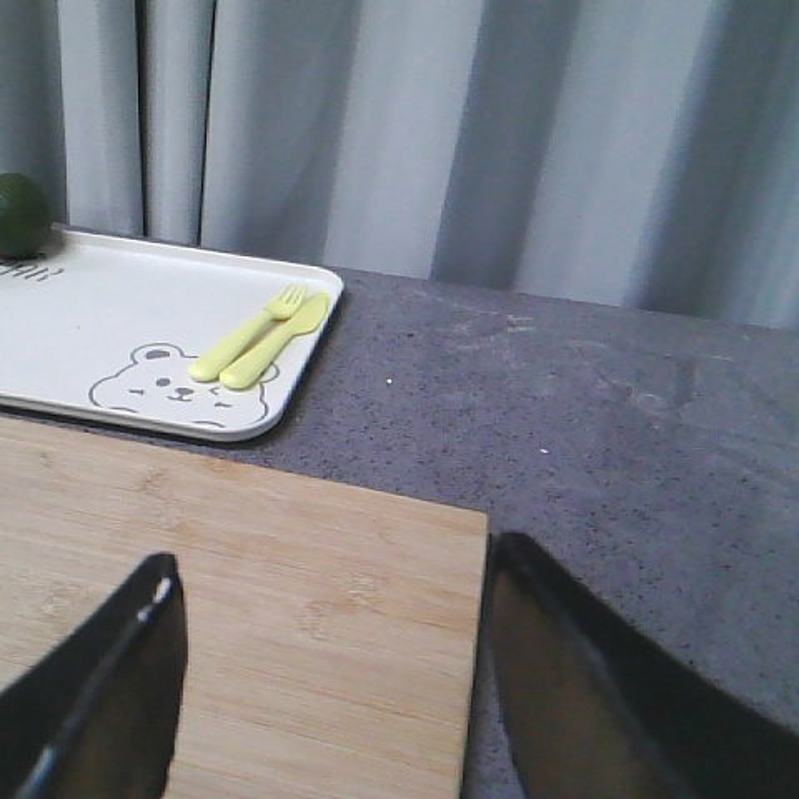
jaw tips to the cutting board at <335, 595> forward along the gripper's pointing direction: 21.0 cm
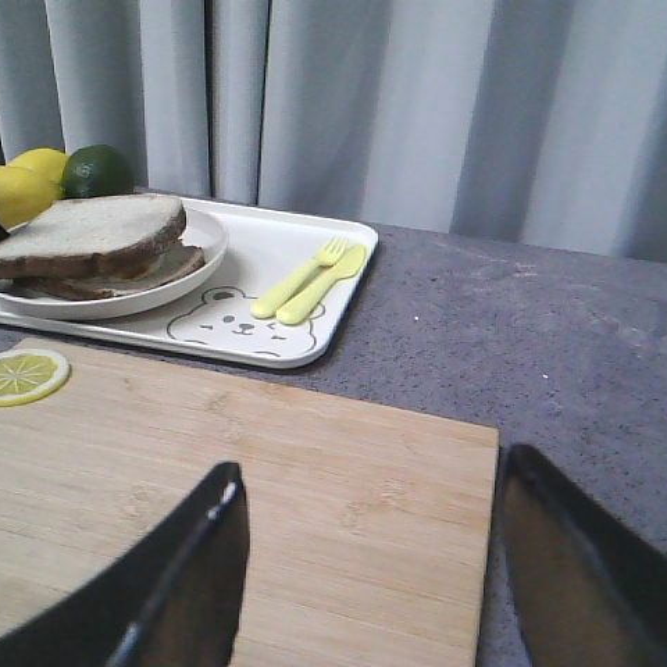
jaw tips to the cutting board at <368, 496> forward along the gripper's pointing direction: 20.9 cm
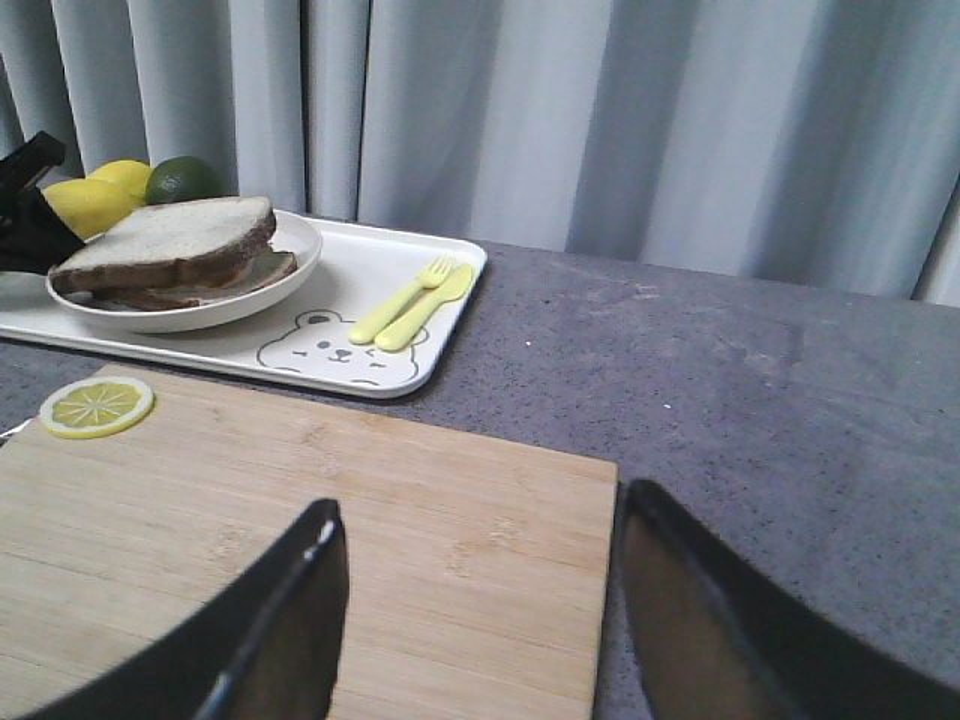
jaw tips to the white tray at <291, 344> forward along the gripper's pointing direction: 40.5 cm
